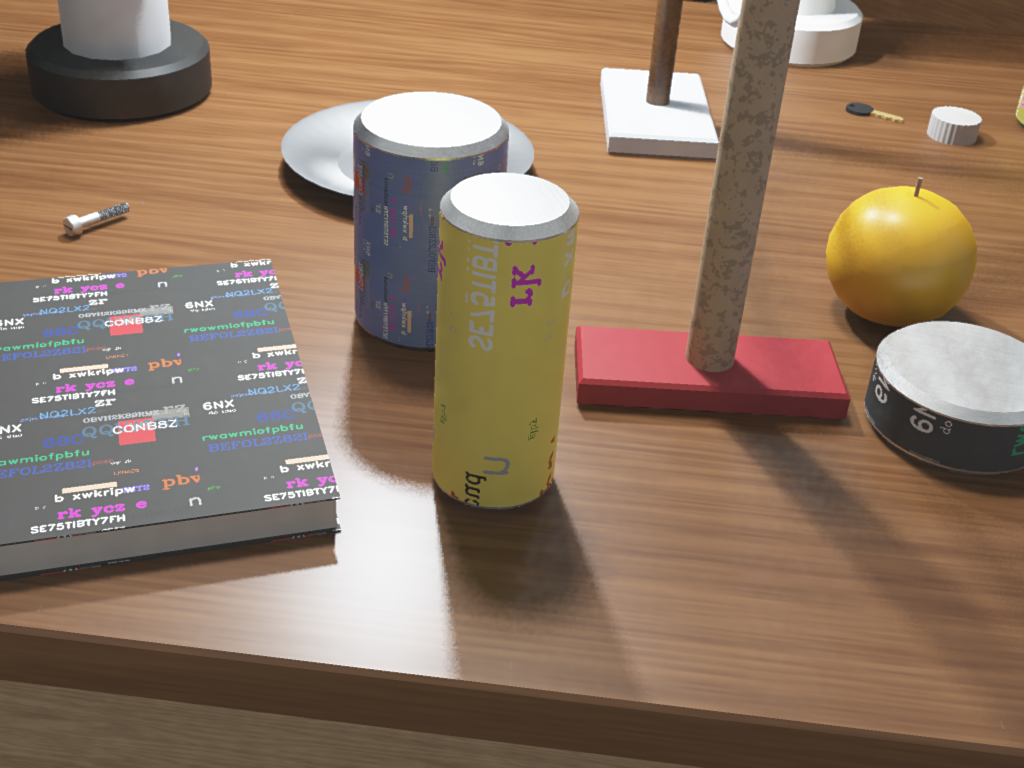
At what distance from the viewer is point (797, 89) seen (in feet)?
3.219

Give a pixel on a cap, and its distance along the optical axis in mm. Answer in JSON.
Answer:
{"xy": [954, 126], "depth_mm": 900}

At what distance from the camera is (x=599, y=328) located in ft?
2.111

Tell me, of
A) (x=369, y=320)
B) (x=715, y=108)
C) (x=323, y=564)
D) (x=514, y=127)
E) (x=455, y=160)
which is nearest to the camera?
(x=323, y=564)

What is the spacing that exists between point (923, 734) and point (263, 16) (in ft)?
2.648

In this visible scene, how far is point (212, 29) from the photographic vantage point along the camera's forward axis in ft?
3.332

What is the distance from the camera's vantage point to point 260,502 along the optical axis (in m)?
0.511

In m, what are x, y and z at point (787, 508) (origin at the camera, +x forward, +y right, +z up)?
(0.557, 0.119, -0.054)

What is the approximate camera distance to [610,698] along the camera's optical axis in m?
0.461

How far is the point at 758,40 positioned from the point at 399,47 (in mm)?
530

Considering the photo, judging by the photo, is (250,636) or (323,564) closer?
(250,636)

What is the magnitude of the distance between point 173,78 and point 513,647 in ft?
1.744

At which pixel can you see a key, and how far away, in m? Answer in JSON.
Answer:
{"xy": [869, 111], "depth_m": 0.944}

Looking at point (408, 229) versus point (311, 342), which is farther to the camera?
point (311, 342)

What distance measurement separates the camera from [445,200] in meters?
0.488

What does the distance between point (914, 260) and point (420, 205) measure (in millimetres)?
250

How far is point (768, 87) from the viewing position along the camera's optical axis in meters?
0.537

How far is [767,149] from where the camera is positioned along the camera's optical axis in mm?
555

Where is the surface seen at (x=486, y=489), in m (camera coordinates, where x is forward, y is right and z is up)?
(0.533, -0.011, -0.044)
